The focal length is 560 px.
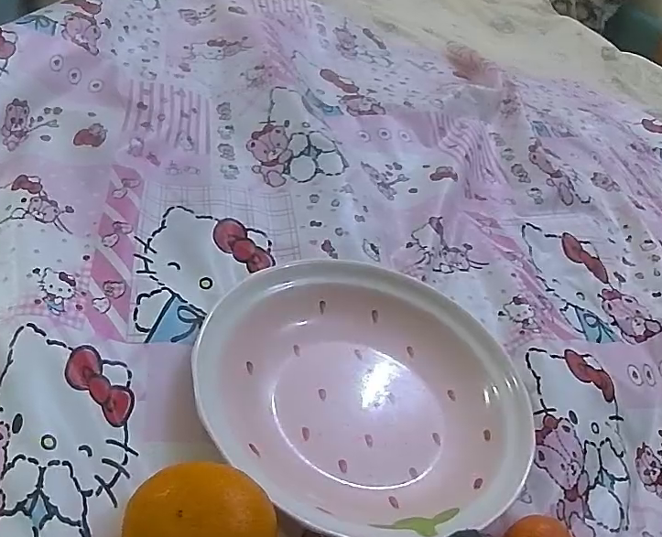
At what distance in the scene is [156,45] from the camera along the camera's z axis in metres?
0.574

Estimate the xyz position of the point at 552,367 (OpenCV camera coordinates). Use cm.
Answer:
(15.4, 6.0, 36.3)

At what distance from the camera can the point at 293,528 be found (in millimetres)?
246

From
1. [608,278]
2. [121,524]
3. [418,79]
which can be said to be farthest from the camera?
[418,79]

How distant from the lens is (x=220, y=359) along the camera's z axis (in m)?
0.296

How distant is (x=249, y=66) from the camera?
0.572 m

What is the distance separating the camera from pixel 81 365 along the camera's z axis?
0.261 metres

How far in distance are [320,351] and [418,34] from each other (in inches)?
30.01

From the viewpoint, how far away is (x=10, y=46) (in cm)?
40.7

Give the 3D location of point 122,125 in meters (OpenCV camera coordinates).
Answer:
(-0.168, -0.125, 0.444)

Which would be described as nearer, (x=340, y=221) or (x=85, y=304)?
(x=85, y=304)

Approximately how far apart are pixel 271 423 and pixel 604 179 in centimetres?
51.8

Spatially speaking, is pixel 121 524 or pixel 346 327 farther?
pixel 346 327

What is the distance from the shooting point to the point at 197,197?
0.417m

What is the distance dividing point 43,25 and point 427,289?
406mm

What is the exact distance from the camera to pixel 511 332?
392 millimetres

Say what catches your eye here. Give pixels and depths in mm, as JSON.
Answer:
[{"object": "smooth pink-and-white cartoon-cat sheet", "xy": [55, 242], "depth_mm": 322}]

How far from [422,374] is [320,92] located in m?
0.377
